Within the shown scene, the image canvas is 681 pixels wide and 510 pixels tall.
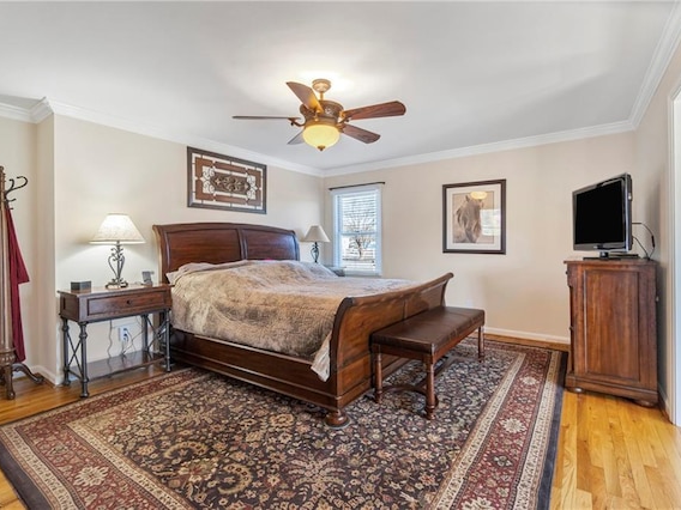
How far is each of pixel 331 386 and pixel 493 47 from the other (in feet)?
7.90

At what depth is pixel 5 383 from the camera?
2907mm

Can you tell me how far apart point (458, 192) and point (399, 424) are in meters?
3.30

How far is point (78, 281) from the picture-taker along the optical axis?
3.21 metres

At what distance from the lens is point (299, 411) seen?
251cm

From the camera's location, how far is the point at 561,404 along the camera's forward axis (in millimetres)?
2581

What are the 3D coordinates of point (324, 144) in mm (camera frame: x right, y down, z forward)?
(-119, -824, 2675)

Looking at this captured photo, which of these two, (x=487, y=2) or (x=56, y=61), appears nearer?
(x=487, y=2)

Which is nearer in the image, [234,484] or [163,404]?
[234,484]

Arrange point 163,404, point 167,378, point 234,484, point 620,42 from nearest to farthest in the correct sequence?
point 234,484
point 620,42
point 163,404
point 167,378

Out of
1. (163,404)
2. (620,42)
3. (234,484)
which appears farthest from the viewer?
(163,404)

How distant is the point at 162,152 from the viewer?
3.86 meters

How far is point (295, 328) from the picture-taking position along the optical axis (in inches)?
101

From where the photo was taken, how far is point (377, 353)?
261 cm

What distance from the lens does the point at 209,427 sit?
2.31 meters

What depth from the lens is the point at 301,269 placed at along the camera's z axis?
13.7 ft

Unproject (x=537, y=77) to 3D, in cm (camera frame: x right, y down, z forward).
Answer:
(149, -134, 269)

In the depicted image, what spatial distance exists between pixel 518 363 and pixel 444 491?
213cm

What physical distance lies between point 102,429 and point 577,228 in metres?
4.04

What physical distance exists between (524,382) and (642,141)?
8.21ft

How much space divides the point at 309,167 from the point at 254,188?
1.18m

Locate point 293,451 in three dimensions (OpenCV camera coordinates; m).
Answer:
(-0.27, 1.11, 2.03)

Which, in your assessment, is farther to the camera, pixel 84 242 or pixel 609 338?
pixel 84 242
